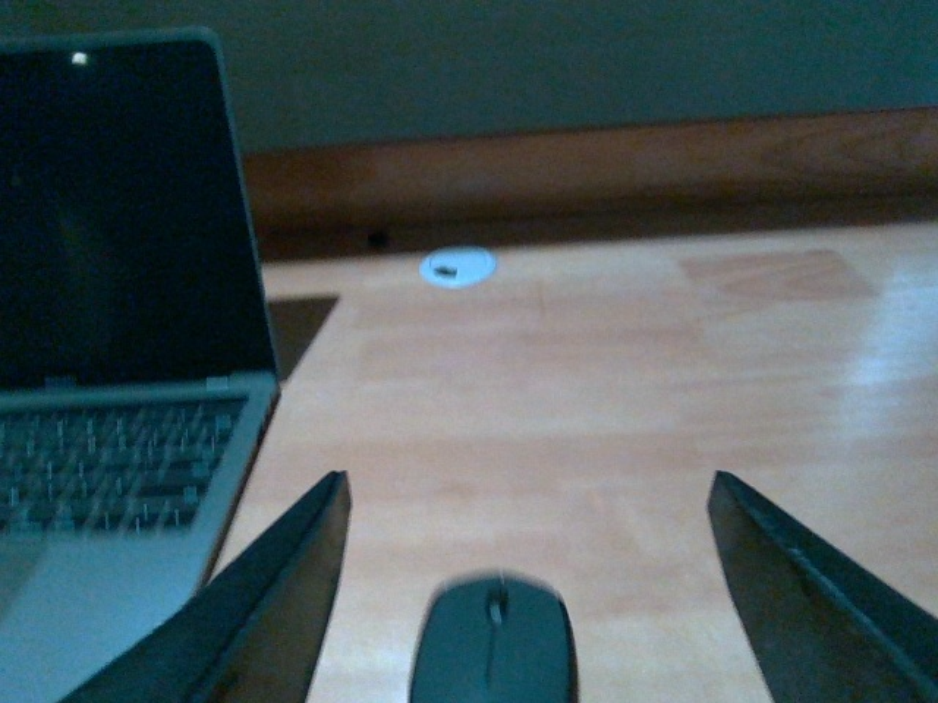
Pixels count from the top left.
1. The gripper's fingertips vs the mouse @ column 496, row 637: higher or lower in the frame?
In the frame, the gripper's fingertips appear higher than the mouse @ column 496, row 637.
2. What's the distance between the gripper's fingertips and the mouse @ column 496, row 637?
I estimate 144 mm.
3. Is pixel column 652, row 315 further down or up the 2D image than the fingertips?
In the 2D image, pixel column 652, row 315 appears further up.
